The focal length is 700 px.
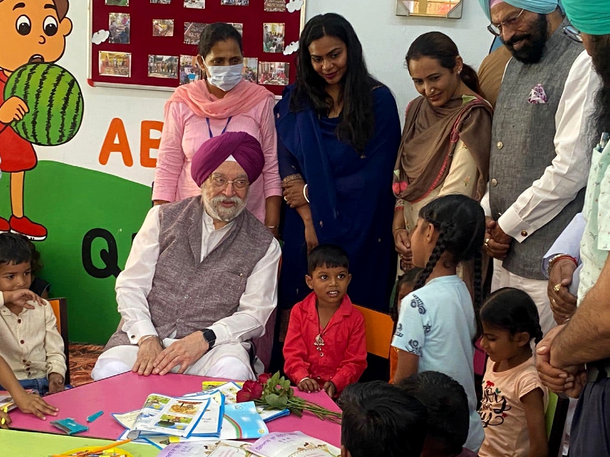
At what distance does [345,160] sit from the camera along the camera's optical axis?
133 inches

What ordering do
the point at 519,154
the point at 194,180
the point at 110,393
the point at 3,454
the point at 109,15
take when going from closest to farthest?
1. the point at 3,454
2. the point at 110,393
3. the point at 519,154
4. the point at 194,180
5. the point at 109,15

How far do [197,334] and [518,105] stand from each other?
1531mm

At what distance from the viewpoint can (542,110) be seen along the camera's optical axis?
261cm

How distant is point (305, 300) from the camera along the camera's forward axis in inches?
125

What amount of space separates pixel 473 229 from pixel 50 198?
10.0ft

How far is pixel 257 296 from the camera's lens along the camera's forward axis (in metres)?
2.99

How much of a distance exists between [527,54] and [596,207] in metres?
1.37

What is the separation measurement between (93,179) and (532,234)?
2.82m

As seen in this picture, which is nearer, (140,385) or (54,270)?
(140,385)

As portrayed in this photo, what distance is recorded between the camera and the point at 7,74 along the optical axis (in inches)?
172

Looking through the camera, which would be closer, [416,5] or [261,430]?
[261,430]

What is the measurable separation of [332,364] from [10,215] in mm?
2581

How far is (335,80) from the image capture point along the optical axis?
131 inches

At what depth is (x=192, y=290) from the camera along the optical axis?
9.76 feet

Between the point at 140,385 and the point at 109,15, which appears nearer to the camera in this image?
the point at 140,385

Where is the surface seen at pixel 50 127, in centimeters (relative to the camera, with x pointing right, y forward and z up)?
(-159, 440, 63)

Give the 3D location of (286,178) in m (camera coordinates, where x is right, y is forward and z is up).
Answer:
(-0.09, 3.47, 0.25)

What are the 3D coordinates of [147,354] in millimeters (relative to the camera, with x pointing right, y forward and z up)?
(-584, 2604, -470)

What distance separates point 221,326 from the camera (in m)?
2.84

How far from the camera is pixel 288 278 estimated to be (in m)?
3.54

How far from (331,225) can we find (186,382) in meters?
1.32

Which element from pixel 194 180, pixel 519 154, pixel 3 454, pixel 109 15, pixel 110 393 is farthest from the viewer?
pixel 109 15
